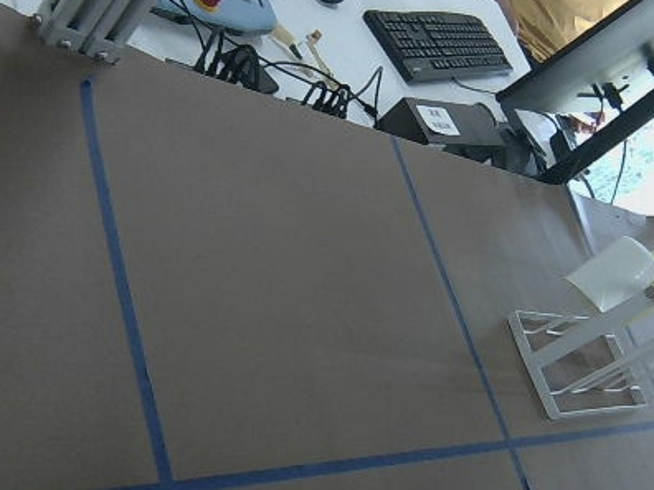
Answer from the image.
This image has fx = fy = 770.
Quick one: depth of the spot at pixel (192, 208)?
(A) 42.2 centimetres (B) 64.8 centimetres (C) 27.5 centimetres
B
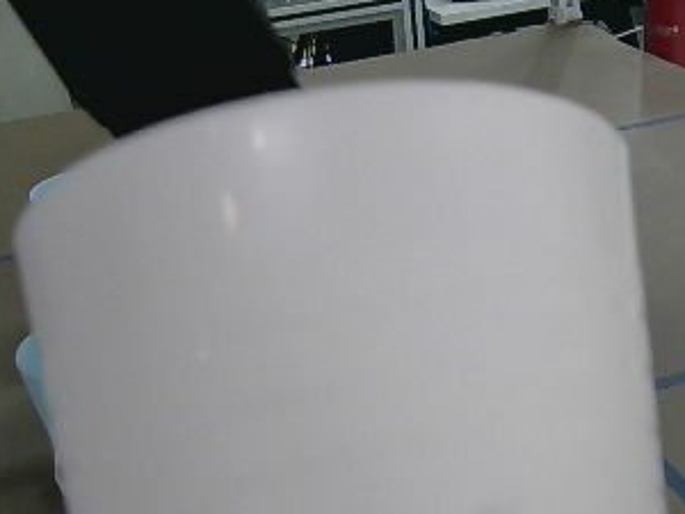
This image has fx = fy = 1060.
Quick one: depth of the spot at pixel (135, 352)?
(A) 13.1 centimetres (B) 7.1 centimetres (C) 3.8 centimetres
A
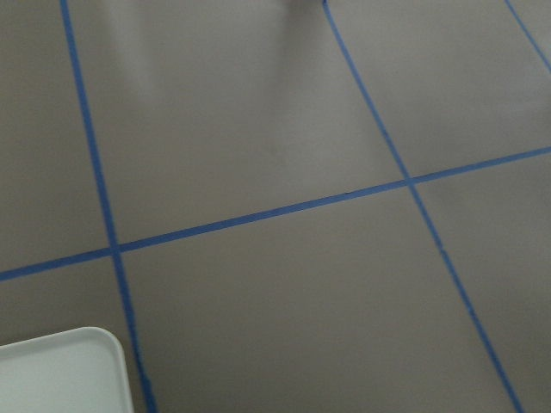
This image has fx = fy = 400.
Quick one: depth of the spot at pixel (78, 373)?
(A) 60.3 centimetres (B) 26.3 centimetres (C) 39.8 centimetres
C
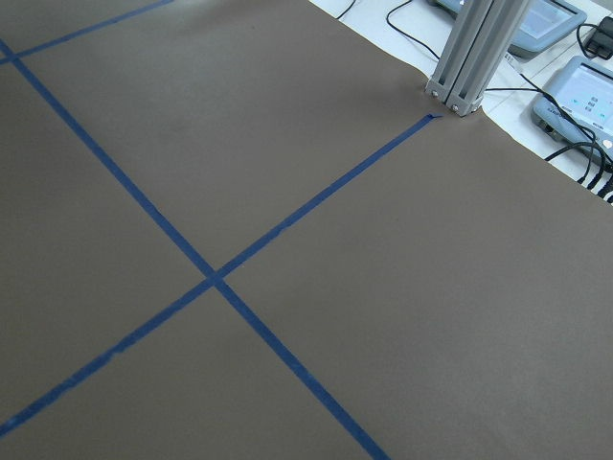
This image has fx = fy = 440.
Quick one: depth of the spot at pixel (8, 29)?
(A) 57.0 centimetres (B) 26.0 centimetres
A
